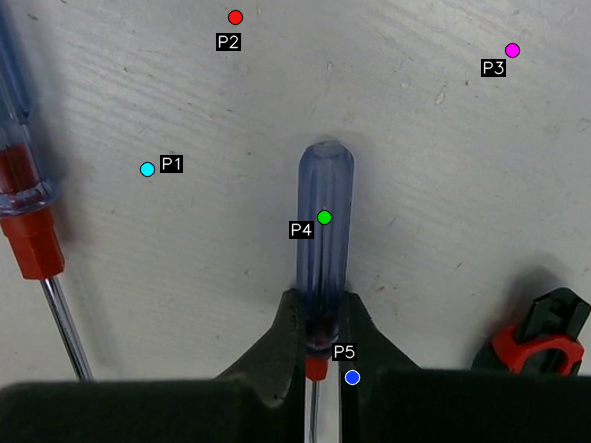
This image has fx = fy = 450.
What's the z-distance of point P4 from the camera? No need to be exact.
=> 12 cm
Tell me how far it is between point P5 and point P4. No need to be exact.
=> 6 cm
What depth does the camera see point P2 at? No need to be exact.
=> 11 cm
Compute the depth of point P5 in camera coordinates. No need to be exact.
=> 8 cm
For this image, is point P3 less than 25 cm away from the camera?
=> yes
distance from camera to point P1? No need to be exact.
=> 13 cm
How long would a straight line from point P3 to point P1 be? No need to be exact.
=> 10 cm
